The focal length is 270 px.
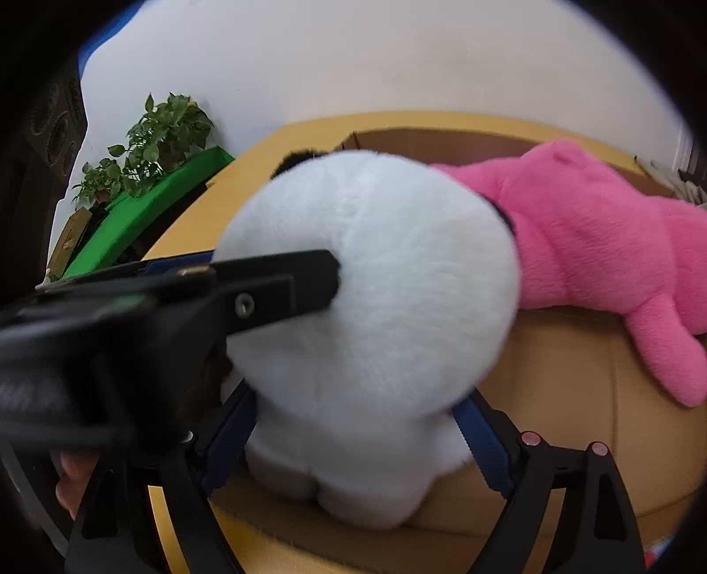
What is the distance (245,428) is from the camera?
0.296 feet

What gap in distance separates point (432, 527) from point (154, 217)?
1.03 meters

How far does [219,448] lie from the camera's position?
7.0 cm

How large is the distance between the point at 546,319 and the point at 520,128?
57.1 cm

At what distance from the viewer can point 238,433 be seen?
0.278 feet

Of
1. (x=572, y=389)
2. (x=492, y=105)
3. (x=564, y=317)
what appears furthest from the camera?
(x=492, y=105)

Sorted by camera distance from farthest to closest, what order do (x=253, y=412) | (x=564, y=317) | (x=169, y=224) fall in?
(x=169, y=224) > (x=564, y=317) > (x=253, y=412)

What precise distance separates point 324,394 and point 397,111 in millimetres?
781

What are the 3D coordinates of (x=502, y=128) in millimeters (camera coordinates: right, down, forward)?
(340, -411, 450)

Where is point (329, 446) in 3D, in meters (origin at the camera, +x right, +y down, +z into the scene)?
(-0.009, 0.054, 0.097)

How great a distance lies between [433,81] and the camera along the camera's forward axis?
49.6 cm

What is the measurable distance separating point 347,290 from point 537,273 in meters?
0.13

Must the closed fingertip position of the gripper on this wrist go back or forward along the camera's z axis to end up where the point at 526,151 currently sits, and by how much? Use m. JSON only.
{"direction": "forward", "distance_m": 0.078}

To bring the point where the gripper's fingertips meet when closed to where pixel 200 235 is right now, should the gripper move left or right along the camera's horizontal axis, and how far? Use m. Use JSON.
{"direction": "left", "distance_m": 0.244}

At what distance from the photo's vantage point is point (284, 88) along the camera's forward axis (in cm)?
61.6

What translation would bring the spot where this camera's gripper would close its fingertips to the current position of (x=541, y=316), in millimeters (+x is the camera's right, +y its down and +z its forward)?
(140, -30, 41)

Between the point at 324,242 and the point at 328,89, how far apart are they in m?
0.81

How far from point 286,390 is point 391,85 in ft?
2.57

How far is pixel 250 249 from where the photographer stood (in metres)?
0.09

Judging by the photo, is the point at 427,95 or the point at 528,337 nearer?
the point at 528,337

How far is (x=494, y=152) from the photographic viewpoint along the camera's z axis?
225 millimetres

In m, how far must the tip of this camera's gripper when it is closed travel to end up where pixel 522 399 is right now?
0.11

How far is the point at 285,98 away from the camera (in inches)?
25.58

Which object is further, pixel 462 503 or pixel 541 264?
pixel 541 264

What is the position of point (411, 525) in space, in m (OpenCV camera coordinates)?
(0.033, 0.125, 0.117)

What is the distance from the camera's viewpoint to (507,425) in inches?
2.92

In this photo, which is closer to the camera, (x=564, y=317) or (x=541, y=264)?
(x=541, y=264)
